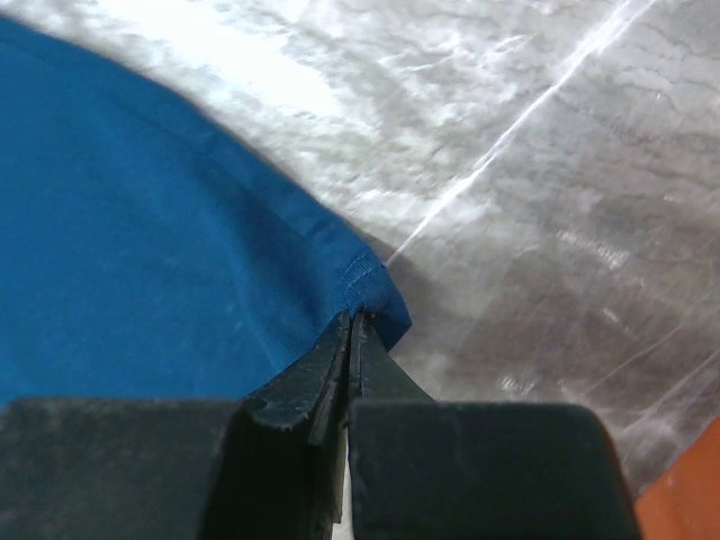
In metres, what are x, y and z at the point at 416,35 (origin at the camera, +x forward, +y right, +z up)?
(0.139, 0.015, 0.074)

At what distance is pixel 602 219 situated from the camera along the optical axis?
152 mm

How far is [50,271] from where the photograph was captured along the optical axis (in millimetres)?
172

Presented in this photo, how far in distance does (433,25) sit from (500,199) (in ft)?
0.197

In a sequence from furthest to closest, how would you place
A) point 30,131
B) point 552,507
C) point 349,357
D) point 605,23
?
point 30,131 > point 605,23 > point 349,357 > point 552,507

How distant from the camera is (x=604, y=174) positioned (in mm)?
147

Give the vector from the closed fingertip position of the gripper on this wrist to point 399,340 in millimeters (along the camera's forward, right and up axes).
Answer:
(23, 17, -10)

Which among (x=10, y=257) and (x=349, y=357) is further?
(x=10, y=257)

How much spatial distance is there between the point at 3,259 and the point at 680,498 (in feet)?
0.844

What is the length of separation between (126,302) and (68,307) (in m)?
0.026

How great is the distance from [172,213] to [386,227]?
7.7 cm

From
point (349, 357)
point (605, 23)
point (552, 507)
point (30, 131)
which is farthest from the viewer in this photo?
point (30, 131)

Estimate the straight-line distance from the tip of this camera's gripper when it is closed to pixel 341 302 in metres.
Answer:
0.010

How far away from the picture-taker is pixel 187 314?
0.558 feet

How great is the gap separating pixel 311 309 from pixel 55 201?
0.103 m

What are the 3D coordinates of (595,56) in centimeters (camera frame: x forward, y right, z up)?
(13.7, 7.1, 6.6)

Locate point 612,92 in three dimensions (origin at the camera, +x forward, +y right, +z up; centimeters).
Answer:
(13.9, 7.8, 5.6)

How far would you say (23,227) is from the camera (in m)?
0.167

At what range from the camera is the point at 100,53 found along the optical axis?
0.489 feet

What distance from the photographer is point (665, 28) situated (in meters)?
0.133

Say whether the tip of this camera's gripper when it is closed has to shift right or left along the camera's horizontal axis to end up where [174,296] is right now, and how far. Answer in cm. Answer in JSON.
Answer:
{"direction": "left", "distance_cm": 6.9}

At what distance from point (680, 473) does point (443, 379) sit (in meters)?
0.083

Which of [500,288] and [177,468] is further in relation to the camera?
[500,288]

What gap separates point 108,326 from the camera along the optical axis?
0.176 metres

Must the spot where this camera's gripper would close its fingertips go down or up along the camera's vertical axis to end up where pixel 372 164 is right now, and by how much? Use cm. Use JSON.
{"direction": "up", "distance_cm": 5.4}

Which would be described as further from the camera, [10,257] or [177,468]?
[10,257]

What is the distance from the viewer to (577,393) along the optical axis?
0.173m
